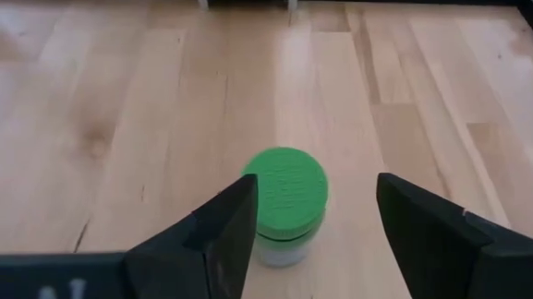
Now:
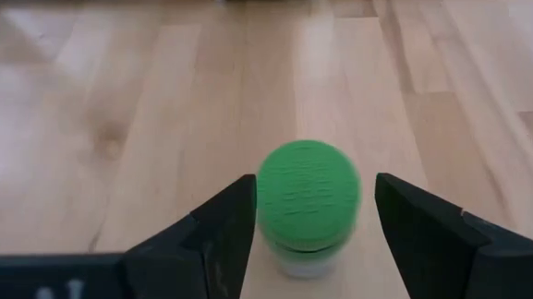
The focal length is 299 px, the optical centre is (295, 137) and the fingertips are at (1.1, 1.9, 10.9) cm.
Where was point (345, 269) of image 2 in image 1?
[314, 256]
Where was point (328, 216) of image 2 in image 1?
[302, 210]
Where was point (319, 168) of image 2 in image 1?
[295, 171]
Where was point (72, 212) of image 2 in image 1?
[57, 210]
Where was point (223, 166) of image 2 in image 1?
[207, 168]
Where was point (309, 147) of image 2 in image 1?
[287, 152]
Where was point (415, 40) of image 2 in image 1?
[383, 55]
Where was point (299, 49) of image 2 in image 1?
[279, 59]
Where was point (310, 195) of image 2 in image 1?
[287, 193]
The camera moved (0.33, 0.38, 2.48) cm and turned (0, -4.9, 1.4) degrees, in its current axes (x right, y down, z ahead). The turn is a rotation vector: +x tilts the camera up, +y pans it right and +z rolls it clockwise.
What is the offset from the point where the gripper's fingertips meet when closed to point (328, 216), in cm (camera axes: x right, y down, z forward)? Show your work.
Match in image 1: (302, 210)
Lens distortion: small
With the camera's turn undone = (302, 210) rotated by (0, 4.9, -1.4) degrees = (329, 210)
Shift in y = 210 − 216 = -6 px, too small to triangulate
Depth ≈ 11.9 cm
Right of the camera = (x − centre x) × depth / focal length = (328 − 295) × 11.9 / 299 = 1.3 cm
Down from the camera = (y − centre y) × depth / focal length = (216 − 137) × 11.9 / 299 = 3.1 cm
From the fingertips = (right, down, depth) − fingertips = (1.3, 3.1, 11.9) − (1.1, 1.9, 10.9) = (0.2, 1.2, 1.0) cm
Would closing now pinch that exact spot? maybe
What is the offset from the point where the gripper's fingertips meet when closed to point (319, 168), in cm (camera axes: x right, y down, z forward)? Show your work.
Match in image 1: (295, 171)
Lens distortion: small
With the camera's turn undone = (295, 171) rotated by (0, 4.9, -1.4) degrees = (321, 171)
Shift in y = 171 − 168 = 3 px, too small to triangulate
Depth ≈ 13.0 cm
Right of the camera = (x − centre x) × depth / focal length = (319 − 295) × 13.0 / 299 = 1.0 cm
Down from the camera = (y − centre y) × depth / focal length = (168 − 137) × 13.0 / 299 = 1.3 cm
From the fingertips = (right, down, depth) − fingertips = (1.0, 1.3, 13.0) − (1.1, 1.9, 10.9) = (-0.1, -0.6, 2.1) cm
Would closing now pinch that exact spot? no
